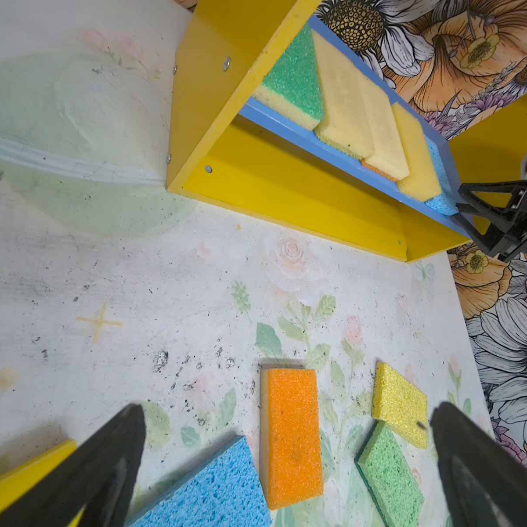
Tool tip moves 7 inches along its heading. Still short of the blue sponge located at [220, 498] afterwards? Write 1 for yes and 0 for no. 0
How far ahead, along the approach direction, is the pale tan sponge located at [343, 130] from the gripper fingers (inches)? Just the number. 9.2
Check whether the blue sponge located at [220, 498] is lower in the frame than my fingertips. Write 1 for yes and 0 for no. 1
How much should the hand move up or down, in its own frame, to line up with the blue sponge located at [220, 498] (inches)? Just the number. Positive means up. -7.8
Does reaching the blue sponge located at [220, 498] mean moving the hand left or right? left
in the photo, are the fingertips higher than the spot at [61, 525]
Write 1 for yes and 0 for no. 1
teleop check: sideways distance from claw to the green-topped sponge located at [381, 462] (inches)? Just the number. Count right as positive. +4.7
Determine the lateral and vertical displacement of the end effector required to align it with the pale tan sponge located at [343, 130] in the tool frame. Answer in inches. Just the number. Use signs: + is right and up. +2.1, +2.4
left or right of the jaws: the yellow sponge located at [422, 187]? right
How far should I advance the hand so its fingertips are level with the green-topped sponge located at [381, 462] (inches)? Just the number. 6.5
